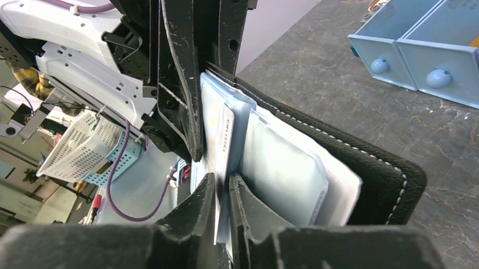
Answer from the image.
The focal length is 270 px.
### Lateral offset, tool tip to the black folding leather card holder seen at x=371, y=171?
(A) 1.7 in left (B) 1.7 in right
B

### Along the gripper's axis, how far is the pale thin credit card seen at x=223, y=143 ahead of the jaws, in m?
0.006 m

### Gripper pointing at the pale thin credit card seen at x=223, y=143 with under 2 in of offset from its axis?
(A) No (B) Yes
B

